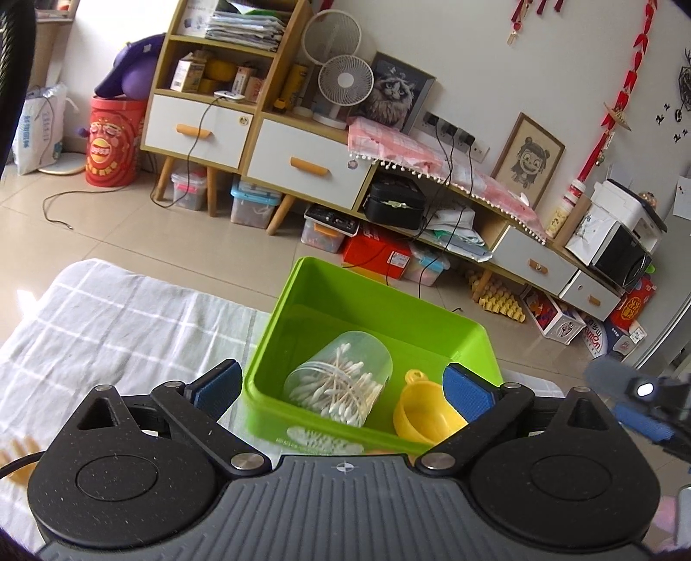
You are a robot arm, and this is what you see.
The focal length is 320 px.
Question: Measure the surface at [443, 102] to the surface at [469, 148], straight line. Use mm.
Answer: Approx. 204 millimeters.

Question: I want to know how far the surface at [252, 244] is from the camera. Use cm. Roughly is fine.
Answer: Approx. 103 centimeters.

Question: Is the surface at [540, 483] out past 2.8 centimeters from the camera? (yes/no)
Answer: Yes.

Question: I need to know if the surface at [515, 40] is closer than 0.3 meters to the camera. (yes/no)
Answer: No.

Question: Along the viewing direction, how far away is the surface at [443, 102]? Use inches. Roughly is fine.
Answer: Approx. 41 inches.

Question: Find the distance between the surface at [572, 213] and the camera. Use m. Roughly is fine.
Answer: Approx. 1.20 meters.

